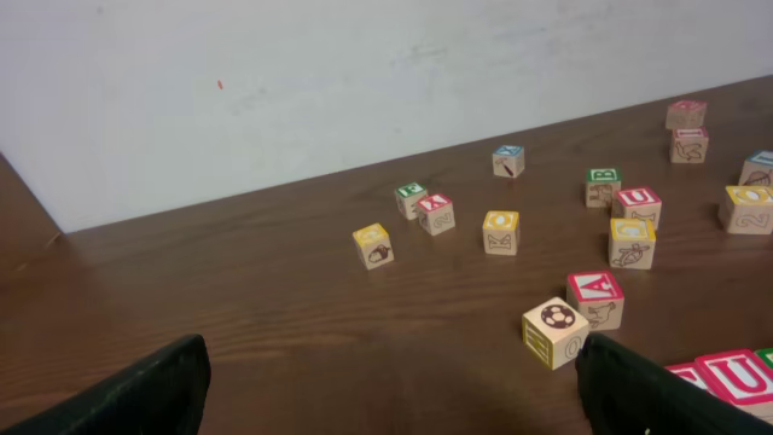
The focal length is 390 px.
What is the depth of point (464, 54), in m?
0.546
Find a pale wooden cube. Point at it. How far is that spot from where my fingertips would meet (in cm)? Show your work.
Where the fingertips would meet: at (385, 357), depth ≈ 9.5 cm
Pale wooden cube: at (632, 231), depth ≈ 31.5 cm
Forward = object depth - fingertip depth = 31.5 - 9.5 = 22.0 cm
Right of the fingertips ≈ 19.8 cm
Down from the fingertips ≈ -2.3 cm
Straight-line distance = √(forward² + right² + down²) = √(22.0² + 19.8² + (-2.3)²) = 29.7 cm
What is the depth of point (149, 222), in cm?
62.2
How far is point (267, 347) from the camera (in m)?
0.338
